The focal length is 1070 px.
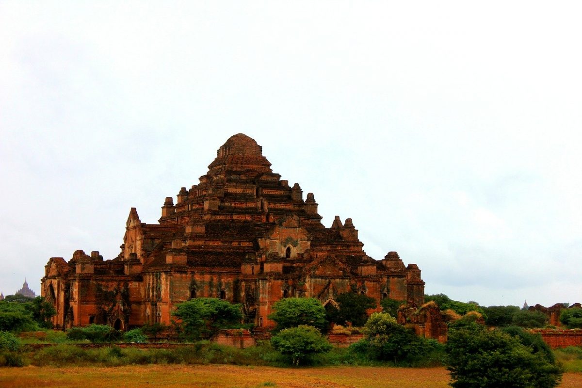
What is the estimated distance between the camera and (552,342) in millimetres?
74562

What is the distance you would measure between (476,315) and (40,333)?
1177 inches

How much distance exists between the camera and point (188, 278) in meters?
79.4

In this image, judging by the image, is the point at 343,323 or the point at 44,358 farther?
the point at 343,323

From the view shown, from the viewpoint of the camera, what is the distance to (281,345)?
67000 mm

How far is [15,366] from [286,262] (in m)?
24.6

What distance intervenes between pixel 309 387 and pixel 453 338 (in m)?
9.50

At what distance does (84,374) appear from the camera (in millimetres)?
58562

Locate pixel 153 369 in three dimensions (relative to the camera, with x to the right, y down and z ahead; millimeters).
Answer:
(-7919, 10098, 61875)

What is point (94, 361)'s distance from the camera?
6359 cm

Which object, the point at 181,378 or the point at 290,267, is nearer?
the point at 181,378

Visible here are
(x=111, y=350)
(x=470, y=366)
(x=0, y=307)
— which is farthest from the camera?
(x=0, y=307)

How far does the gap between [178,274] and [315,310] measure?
1174 cm

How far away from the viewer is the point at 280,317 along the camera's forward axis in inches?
2844

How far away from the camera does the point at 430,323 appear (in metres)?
70.4

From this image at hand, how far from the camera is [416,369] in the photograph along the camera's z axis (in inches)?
2606

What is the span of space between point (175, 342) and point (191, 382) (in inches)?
640

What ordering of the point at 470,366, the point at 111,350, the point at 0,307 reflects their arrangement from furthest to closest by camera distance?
the point at 0,307 > the point at 111,350 > the point at 470,366

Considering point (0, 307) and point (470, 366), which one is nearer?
point (470, 366)

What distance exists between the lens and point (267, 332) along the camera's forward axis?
74.0 m

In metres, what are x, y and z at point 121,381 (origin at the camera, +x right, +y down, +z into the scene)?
(-8.79, 9.72, 55.69)

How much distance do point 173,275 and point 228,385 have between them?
24580mm

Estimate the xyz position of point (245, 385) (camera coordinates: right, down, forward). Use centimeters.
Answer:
(-236, 986, 5538)
